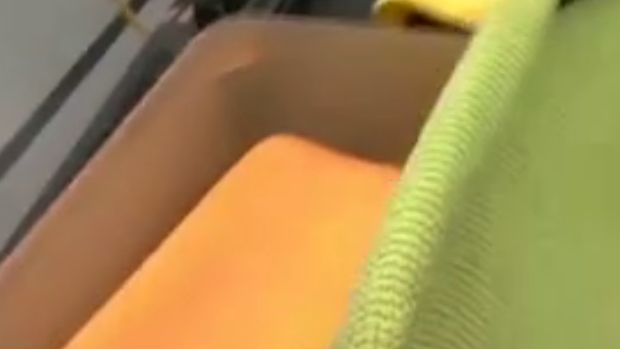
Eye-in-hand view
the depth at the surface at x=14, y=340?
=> Depth: 230 millimetres.
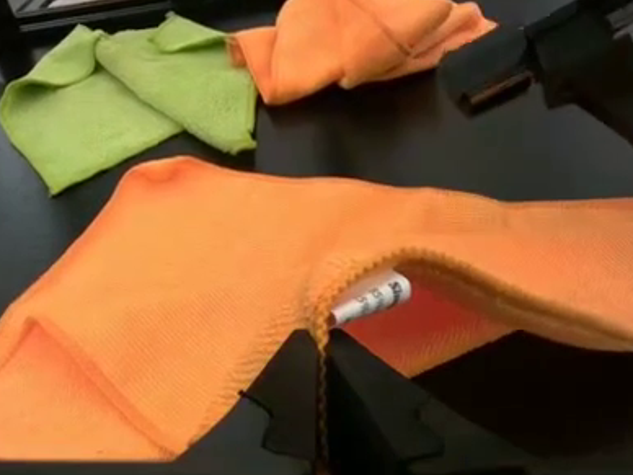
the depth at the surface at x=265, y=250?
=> Depth: 274 millimetres.
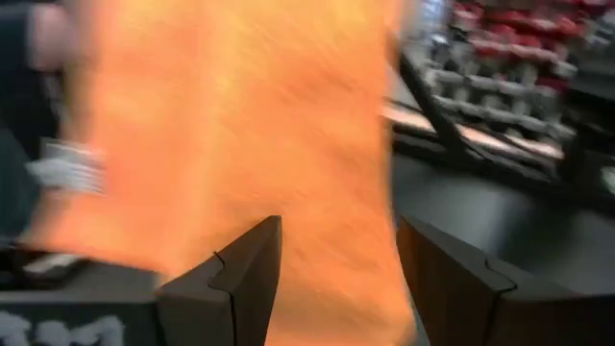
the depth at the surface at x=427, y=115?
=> Depth: 418 millimetres.
